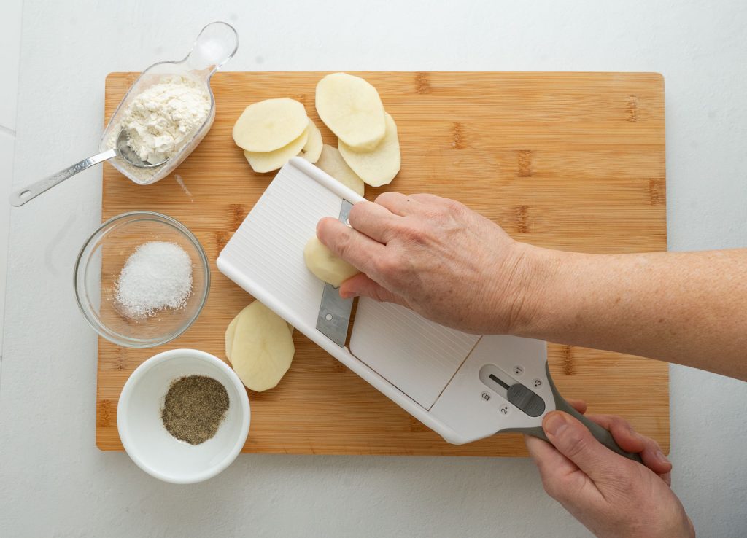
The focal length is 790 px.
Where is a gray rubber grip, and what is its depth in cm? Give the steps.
Position in the image: (584, 420)
Edge pixels: (556, 407), (643, 463)
Size in the image = √((643 - 556)² + (463 - 407)²) = 103 px
True size ≈ 7.1 cm
Distance from the camera = focal length · true size / size in the image = 790 · 7.1 / 103 = 54.5 cm
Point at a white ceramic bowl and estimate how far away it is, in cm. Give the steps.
Position in the image: (154, 431)
Edge pixels: (148, 359), (211, 477)
Size in the image = √((211 - 148)² + (477 - 359)²) = 134 px
True size ≈ 9.8 cm
Distance from the camera = focal length · true size / size in the image = 790 · 9.8 / 134 = 57.8 cm
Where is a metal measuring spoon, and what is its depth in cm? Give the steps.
Position in the image: (81, 166)
Edge pixels: (10, 197), (167, 159)
Size in the image = √((167 - 10)² + (197 - 159)²) = 162 px
True size ≈ 12.0 cm
Distance from the camera = focal length · true size / size in the image = 790 · 12.0 / 162 = 58.5 cm
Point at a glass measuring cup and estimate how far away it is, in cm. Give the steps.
Position in the image: (187, 68)
Edge pixels: (122, 172), (227, 23)
Size in the image = √((227 - 122)² + (172 - 23)²) = 182 px
True size ≈ 13.8 cm
Distance from the camera = focal length · true size / size in the image = 790 · 13.8 / 182 = 59.9 cm
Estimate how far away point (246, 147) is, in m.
0.59
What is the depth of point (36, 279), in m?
0.63
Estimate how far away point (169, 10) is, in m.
0.64
